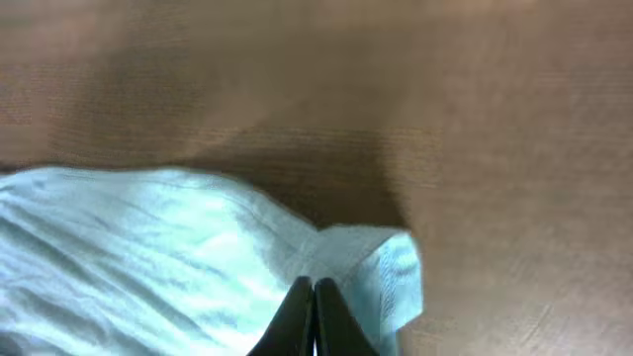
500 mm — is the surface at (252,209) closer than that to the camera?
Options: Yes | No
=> Yes
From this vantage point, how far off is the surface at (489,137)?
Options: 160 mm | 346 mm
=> 160 mm
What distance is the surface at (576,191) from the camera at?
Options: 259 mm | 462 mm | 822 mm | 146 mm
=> 146 mm
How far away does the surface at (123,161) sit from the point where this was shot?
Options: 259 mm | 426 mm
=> 259 mm
